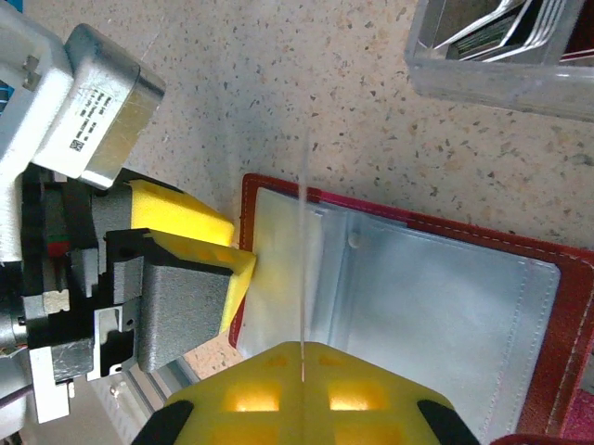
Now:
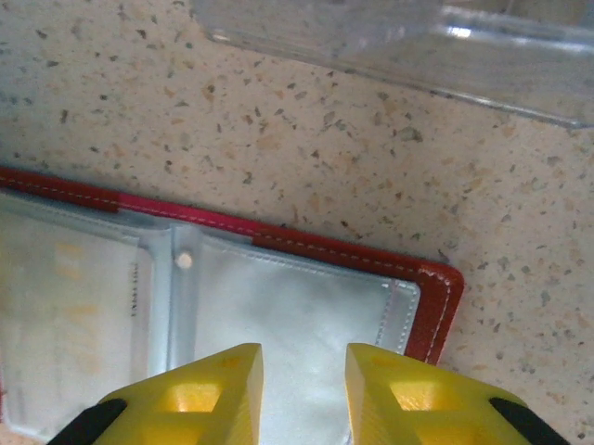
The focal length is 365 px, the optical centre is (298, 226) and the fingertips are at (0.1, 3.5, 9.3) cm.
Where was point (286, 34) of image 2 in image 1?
[476, 87]
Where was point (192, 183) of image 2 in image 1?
[391, 193]
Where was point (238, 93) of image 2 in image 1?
[434, 129]
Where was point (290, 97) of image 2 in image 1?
[475, 132]
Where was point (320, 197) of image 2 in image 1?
[492, 209]
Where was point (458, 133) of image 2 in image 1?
out of view
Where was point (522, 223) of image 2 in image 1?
out of view
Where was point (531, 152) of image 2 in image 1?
out of view
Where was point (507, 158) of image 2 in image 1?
out of view
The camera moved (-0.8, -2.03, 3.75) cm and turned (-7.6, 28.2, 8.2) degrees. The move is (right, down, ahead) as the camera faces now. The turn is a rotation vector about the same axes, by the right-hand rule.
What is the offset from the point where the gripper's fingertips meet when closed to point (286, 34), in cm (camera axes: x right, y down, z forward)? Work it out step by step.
Same point in image 1: (476, 87)
Lens distortion: small, but the parallax is too slight for a reliable depth
Depth by eye ≈ 8.9 cm
Right of the camera = (x - centre x) * depth / focal length = (286 - 298) * 8.9 / 365 = -0.3 cm
Down from the camera = (y - centre y) * depth / focal length = (34 - 226) * 8.9 / 365 = -4.7 cm
Offset = (right, down, depth) - fingertips = (-0.3, -4.7, 8.9) - (0.1, 3.5, 9.3) = (-0.4, -8.2, -0.4) cm
Is that point where the fingertips would close? no
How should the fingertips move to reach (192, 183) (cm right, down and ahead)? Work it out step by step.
Same point in image 1: (391, 193)
Lens distortion: small
Corrected for the turn = (391, 193) rotated by (7.6, -28.2, -8.2) degrees = (198, 142)
Parallax in y = 142 - 183 = -41 px
Pixels from centre = 142 - 226 = -84 px
Depth = (focal length * move down - pixels from centre * move ahead) / parallax = (365 * (-2.03) - (-84) * 3.75) / (-41) = (-740.95 - (-315)) / (-41) = -425.95 / (-41) = 10.4 cm
Right of the camera = (x - centre x) * depth / focal length = (192 - 298) * 10.4 / 365 = -3.0 cm
Down from the camera = (y - centre y) * depth / focal length = (183 - 226) * 10.4 / 365 = -1.2 cm
Offset = (right, down, depth) - fingertips = (-3.0, -1.2, 10.4) - (0.1, 3.5, 9.3) = (-3.1, -4.7, 1.1) cm
Is that point where the fingertips would close? no
